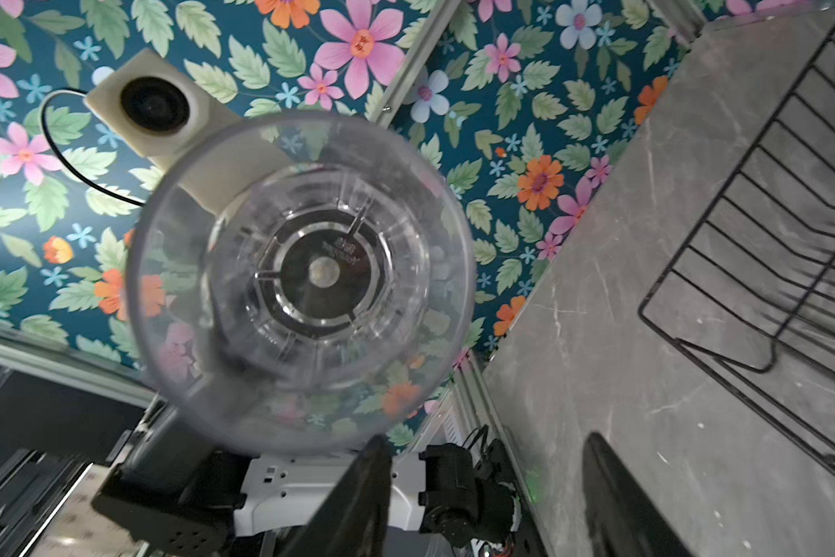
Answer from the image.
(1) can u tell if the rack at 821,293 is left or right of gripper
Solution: right
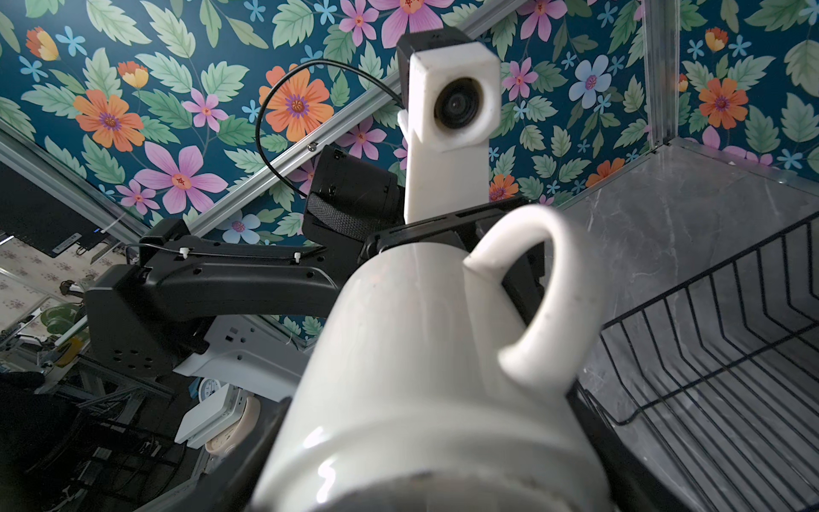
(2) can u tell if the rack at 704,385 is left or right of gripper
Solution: right
